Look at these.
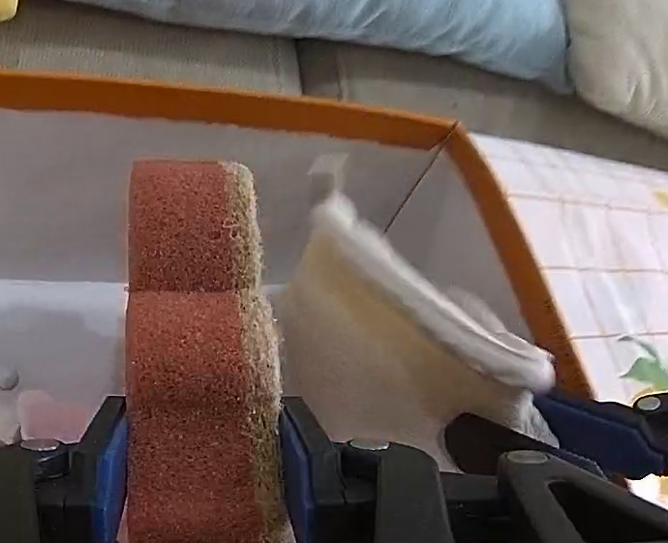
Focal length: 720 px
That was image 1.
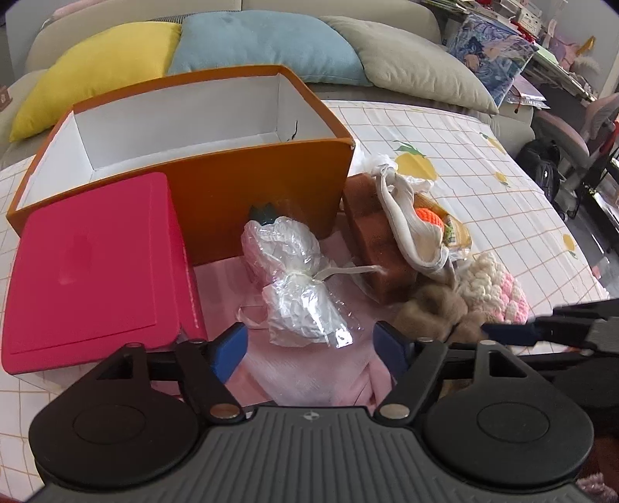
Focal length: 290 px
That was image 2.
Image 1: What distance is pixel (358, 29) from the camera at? About 45.5cm
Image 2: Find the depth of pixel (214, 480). About 3.9cm
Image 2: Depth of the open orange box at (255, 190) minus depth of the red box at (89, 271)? About 9.7cm
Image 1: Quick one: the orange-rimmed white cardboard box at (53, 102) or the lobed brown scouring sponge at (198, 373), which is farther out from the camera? The orange-rimmed white cardboard box
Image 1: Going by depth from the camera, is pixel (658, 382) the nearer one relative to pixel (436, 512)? No
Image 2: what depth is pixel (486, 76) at About 67.2cm
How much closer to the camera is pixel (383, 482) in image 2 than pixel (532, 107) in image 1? 53.0cm
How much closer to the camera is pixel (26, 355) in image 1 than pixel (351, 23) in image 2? 32.7cm
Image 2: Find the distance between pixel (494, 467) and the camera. About 3.6cm
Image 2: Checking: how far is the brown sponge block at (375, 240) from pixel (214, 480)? About 20.1cm
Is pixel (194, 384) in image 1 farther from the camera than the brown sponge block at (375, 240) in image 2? No
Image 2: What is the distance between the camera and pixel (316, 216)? About 26.7cm
